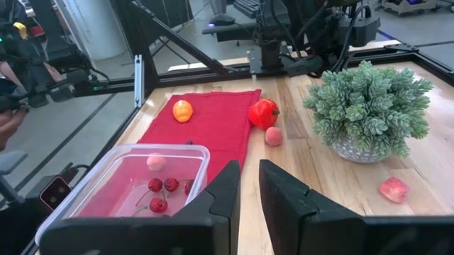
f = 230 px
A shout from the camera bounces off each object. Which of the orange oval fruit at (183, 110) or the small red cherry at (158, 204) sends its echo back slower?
The orange oval fruit
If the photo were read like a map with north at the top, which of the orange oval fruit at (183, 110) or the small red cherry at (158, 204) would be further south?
The small red cherry
